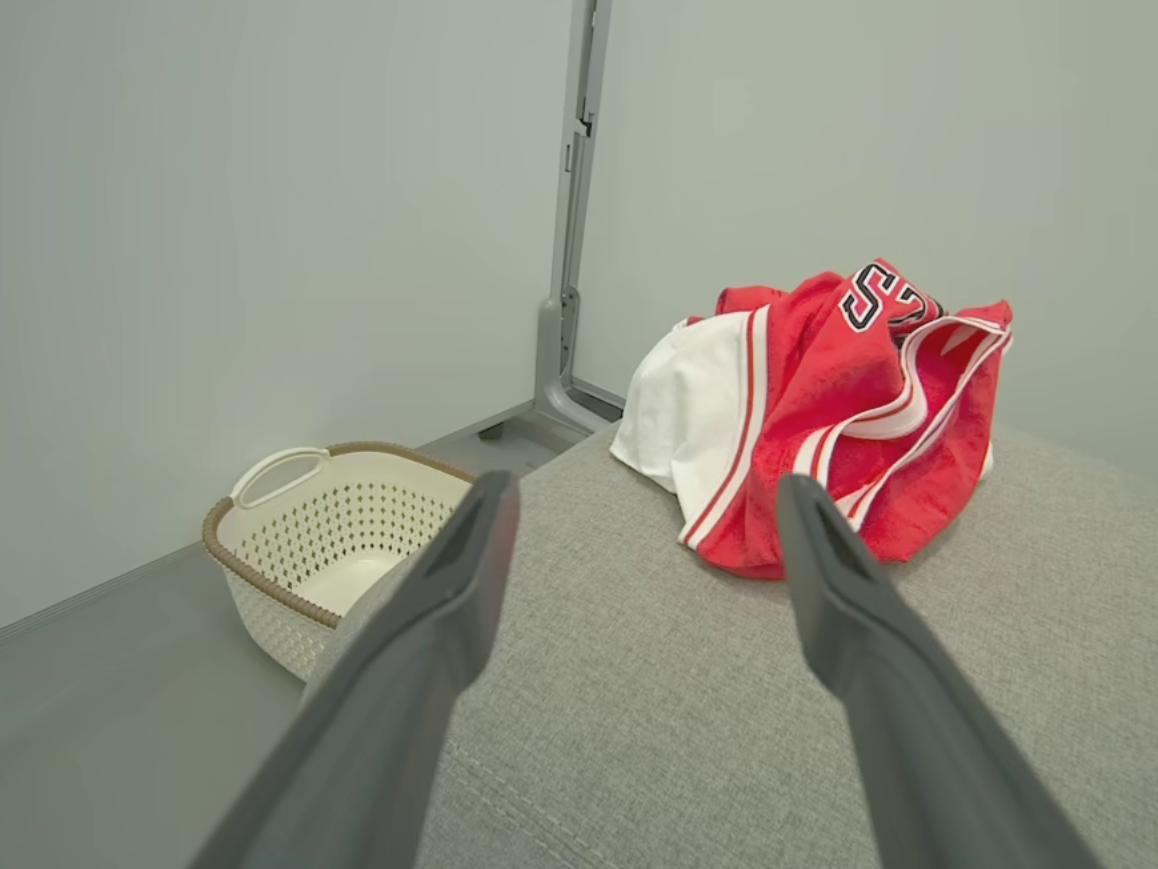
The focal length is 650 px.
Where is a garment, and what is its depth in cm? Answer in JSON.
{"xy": [825, 384], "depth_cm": 30.8}
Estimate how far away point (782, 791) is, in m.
0.236
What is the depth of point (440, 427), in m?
0.902
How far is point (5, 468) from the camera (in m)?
0.499
